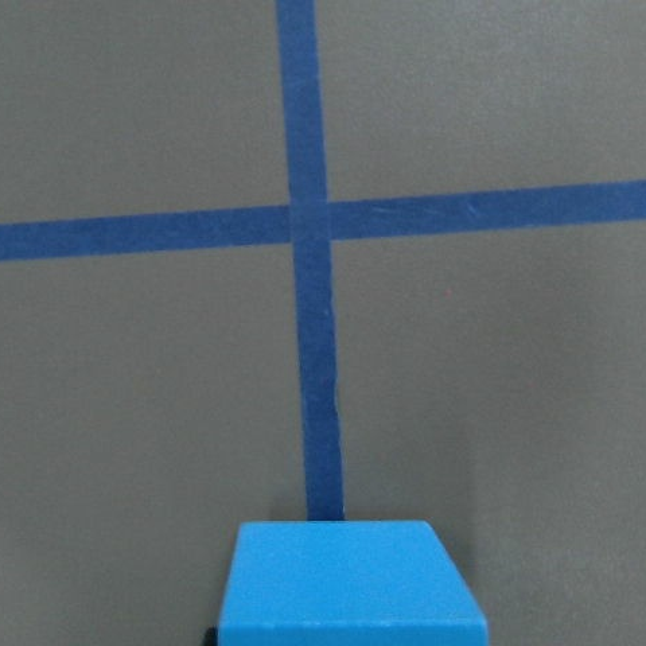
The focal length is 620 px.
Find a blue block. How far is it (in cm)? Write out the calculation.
Pixel: (354, 582)
Edges: (228, 583), (464, 583)
Apparent size = 464 - 228 = 236 px
True size ≈ 4.6 cm
Distance = focal length · true size / apparent size = 620 · 4.6 / 236 = 12.1 cm
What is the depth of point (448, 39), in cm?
16.1
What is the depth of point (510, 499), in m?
0.163
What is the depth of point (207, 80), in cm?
16.6
